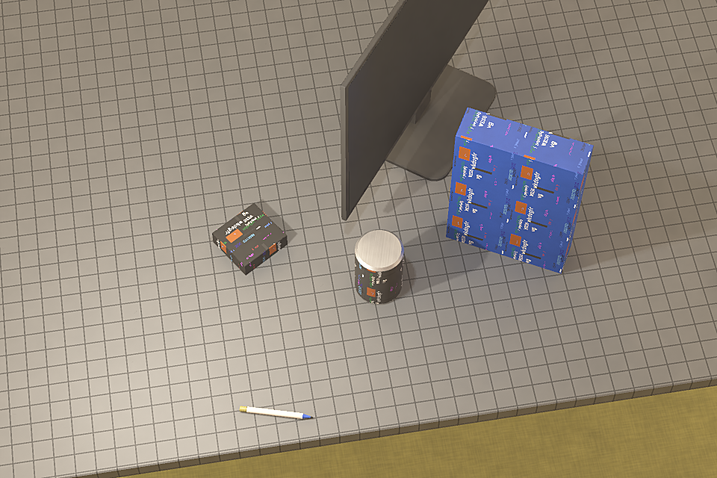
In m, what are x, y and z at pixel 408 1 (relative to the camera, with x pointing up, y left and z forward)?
(0.337, -0.072, 2.294)

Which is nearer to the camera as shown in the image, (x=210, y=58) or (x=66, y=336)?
(x=66, y=336)

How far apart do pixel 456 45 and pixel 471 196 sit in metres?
0.329

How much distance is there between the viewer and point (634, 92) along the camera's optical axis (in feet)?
8.894

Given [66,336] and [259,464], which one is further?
[259,464]

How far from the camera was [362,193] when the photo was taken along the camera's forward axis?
8.243 feet

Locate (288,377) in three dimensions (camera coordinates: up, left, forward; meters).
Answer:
(-0.209, 0.105, 2.437)

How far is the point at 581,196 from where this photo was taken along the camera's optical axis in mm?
2406

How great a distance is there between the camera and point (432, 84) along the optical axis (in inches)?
103.10

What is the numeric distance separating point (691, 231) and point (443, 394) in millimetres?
494

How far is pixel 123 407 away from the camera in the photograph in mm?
2411

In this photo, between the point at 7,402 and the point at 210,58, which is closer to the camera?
the point at 7,402

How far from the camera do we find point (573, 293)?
8.245 feet

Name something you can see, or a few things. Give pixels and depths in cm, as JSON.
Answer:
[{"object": "pen", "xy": [273, 412], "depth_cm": 239.8}]

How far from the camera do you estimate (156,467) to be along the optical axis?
7.788 feet

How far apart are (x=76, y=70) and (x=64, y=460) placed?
712 mm

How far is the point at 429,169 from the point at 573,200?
1.109 feet

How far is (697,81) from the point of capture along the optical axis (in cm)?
272.4
